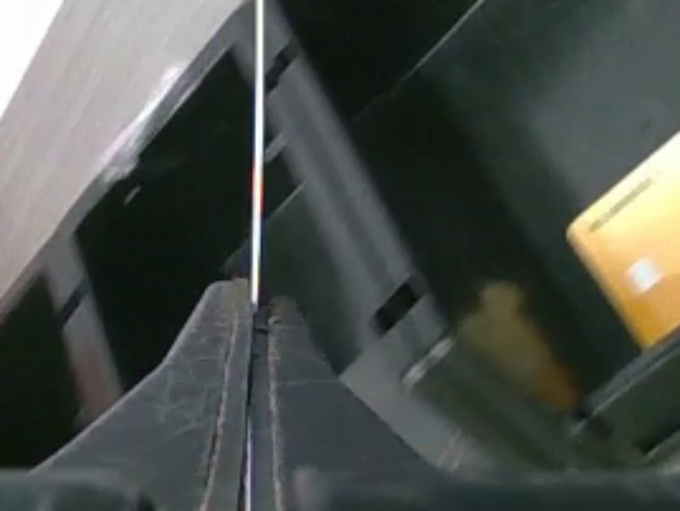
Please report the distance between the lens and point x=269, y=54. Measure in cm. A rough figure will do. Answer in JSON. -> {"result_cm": 30}
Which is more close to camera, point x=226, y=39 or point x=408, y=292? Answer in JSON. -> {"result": "point x=408, y=292"}
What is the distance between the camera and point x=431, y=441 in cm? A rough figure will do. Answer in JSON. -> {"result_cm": 32}
